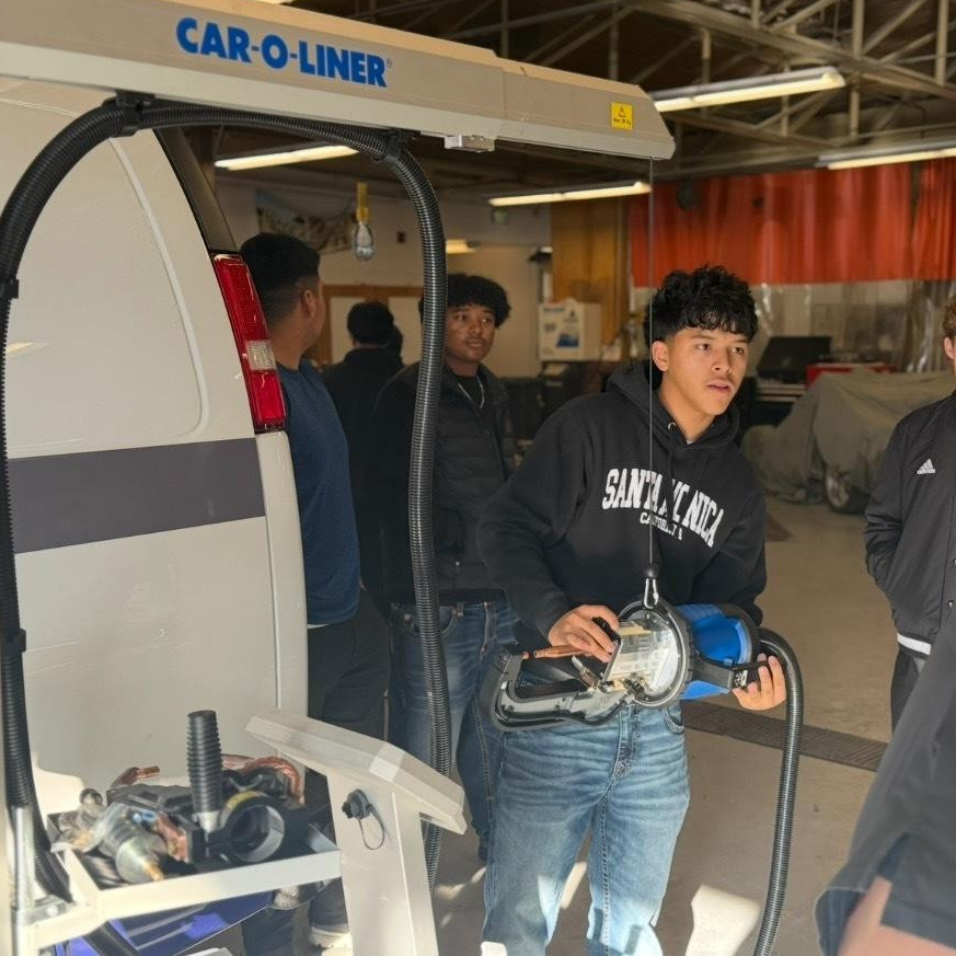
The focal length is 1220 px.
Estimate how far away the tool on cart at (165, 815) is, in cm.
153.2
